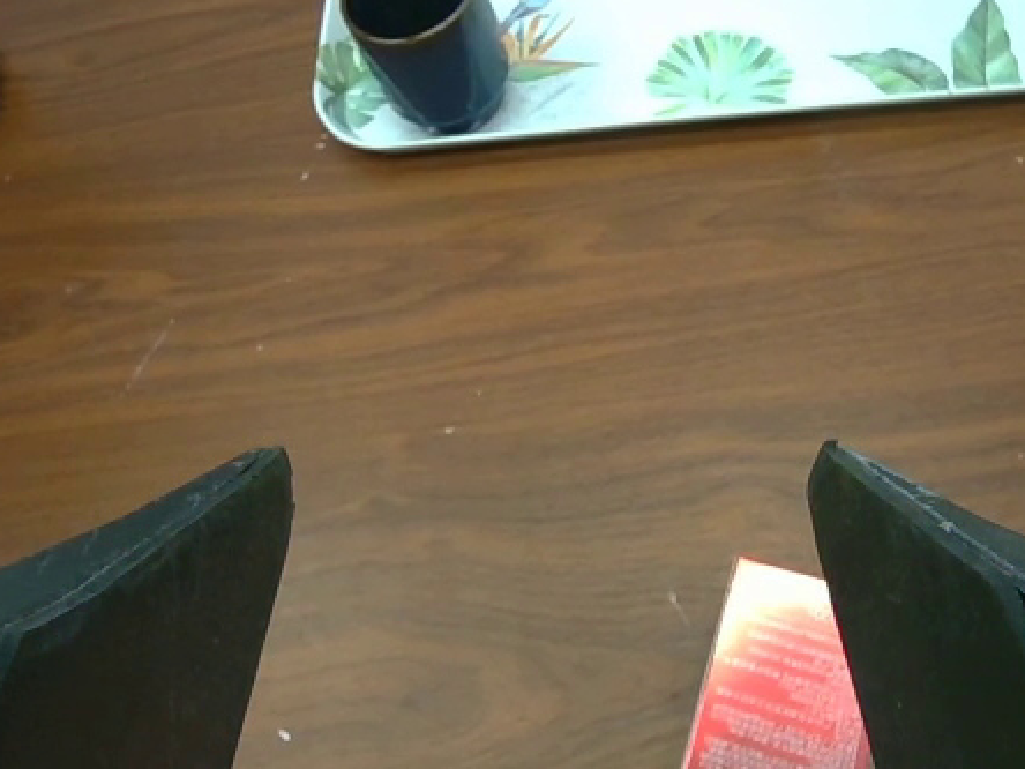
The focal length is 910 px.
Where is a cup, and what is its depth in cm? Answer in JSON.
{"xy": [416, 8], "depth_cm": 43.3}
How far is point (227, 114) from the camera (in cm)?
49.8
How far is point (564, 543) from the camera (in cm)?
37.4
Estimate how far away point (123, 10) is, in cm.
54.5
